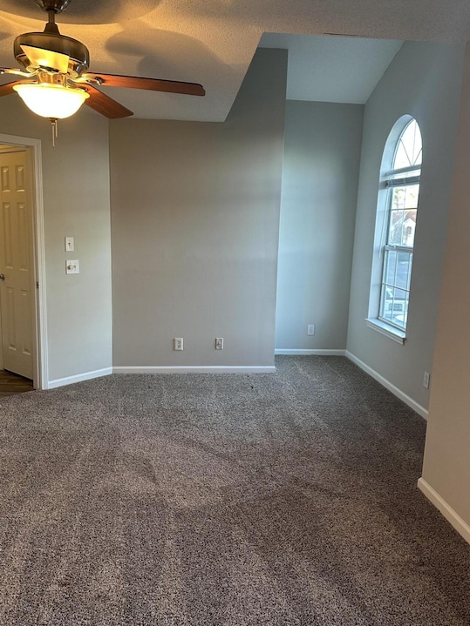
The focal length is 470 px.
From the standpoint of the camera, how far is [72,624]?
1.79m

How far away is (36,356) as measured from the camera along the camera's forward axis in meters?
4.26

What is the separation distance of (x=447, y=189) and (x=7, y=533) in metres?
3.61

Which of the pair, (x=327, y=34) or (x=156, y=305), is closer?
(x=327, y=34)

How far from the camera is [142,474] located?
9.42ft

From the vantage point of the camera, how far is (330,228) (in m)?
5.34

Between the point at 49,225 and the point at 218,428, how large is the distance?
7.59 ft

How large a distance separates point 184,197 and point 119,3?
8.19 ft

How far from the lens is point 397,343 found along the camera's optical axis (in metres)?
4.36

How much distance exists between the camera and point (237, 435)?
3442 millimetres

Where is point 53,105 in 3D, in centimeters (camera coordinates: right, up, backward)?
(-78, 90, -199)

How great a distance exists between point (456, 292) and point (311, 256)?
9.81ft

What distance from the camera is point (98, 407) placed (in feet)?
12.7

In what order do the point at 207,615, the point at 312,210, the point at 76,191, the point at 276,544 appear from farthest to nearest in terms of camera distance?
the point at 312,210 > the point at 76,191 > the point at 276,544 > the point at 207,615

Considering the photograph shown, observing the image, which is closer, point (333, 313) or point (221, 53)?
point (221, 53)

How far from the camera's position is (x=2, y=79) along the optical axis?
327 centimetres

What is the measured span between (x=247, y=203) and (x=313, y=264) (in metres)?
1.23

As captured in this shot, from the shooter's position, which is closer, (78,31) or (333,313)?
(78,31)

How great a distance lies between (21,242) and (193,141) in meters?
1.87

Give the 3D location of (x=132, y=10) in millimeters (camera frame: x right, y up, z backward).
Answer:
(-470, 1398, -2131)

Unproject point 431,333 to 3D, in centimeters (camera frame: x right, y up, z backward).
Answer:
(157, -16, -379)

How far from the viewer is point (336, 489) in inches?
109

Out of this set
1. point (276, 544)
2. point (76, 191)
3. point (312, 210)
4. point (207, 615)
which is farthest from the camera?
point (312, 210)
